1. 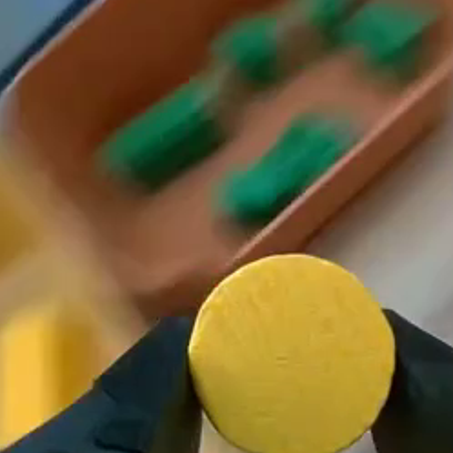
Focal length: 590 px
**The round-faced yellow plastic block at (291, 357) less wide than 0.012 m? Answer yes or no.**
no

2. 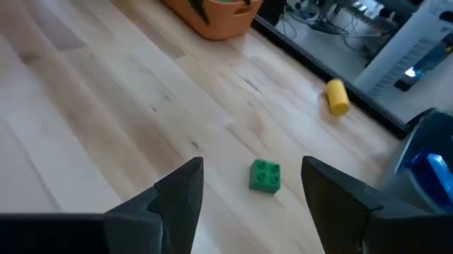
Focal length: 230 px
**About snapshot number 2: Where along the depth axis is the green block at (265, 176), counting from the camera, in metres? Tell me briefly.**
Close to 0.261 m.

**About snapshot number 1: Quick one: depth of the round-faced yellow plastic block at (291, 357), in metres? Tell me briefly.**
I'd say 0.083 m.

